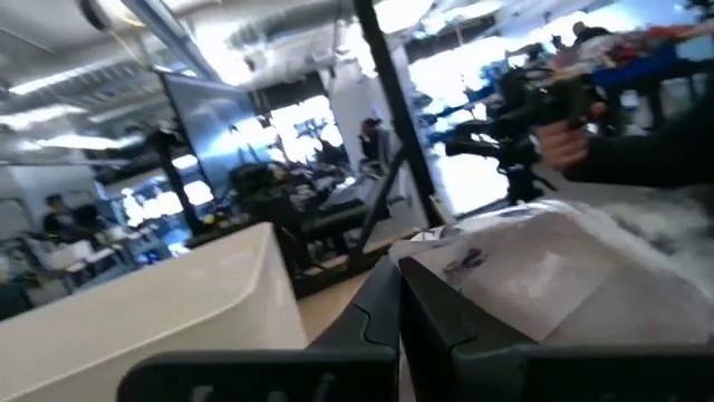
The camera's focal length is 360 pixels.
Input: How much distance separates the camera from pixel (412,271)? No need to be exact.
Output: I'd estimate 0.09m.
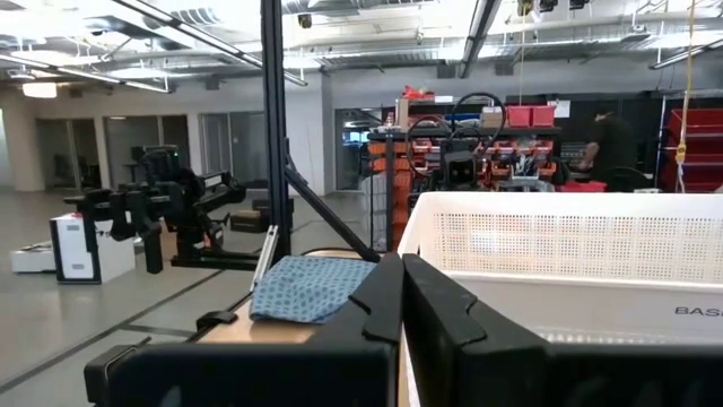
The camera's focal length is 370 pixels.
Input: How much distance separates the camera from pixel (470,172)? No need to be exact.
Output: I'd estimate 0.59m.
